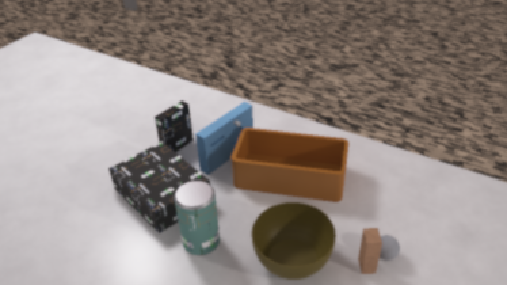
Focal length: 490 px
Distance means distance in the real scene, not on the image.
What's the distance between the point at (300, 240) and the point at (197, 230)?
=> Approximately 19 cm
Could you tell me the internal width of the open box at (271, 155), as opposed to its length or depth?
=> Approximately 9 cm
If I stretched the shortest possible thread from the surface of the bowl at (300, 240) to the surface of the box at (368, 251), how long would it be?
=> Approximately 4 cm
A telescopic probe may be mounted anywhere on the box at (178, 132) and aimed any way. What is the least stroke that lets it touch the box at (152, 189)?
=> Approximately 1 cm
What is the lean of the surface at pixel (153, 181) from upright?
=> Approximately 90 deg
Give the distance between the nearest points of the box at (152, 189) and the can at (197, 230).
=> Approximately 3 cm
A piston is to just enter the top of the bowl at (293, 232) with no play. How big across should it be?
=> Approximately 13 cm
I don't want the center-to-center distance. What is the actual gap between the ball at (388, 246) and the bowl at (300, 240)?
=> Approximately 8 cm
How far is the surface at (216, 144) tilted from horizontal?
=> Approximately 89 deg
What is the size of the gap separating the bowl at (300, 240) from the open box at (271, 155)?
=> Approximately 8 cm
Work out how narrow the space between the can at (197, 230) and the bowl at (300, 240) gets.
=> Approximately 6 cm
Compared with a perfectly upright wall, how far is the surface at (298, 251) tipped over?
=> Approximately 90 deg
